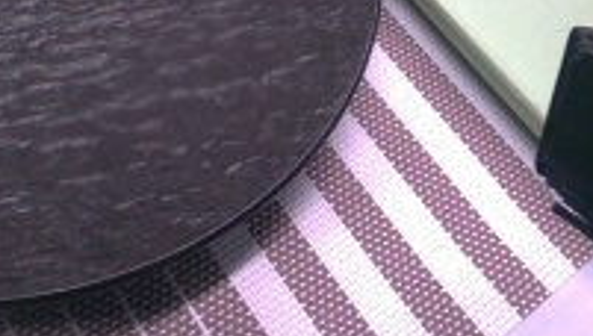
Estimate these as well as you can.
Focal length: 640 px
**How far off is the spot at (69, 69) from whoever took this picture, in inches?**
6.4 in

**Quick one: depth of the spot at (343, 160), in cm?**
18.2 cm

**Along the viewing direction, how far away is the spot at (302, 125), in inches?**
6.3 in

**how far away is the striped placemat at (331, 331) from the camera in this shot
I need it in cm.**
16.4 cm

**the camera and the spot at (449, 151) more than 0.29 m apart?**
no

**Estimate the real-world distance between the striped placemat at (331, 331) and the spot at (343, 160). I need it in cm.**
4.6 cm

